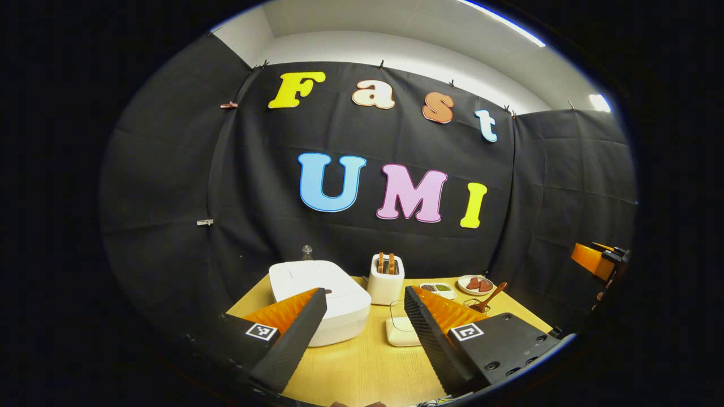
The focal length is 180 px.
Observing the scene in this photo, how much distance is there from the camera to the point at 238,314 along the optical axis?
38.9 centimetres

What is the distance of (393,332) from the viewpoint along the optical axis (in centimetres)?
41.1

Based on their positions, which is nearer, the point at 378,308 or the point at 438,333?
the point at 438,333

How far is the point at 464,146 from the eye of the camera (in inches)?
33.73

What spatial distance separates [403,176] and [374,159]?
0.17m

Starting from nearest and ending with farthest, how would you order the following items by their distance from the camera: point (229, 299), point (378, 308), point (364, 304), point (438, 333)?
1. point (438, 333)
2. point (364, 304)
3. point (378, 308)
4. point (229, 299)

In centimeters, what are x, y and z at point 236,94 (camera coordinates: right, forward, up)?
(-76.1, 66.8, 77.5)

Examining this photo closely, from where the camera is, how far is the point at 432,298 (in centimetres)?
11.8

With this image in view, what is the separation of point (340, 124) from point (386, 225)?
24.53 inches

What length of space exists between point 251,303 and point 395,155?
3.174ft

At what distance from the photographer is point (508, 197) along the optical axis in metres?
0.87

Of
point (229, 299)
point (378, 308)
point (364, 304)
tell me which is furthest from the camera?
point (229, 299)

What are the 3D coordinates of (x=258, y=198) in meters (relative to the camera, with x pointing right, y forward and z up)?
(-0.520, 0.790, 0.052)

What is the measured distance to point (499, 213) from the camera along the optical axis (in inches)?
34.42

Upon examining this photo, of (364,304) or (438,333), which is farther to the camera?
(364,304)

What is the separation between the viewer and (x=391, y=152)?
85.8 cm

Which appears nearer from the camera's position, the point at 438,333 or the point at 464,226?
the point at 438,333

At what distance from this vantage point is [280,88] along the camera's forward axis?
0.76m

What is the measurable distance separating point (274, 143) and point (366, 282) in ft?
2.99

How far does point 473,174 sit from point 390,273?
74.9 cm

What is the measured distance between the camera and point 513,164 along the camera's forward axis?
2.763 ft

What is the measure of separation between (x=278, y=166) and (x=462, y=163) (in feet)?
3.19

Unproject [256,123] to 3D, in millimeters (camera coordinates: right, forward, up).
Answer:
(-575, 752, 514)
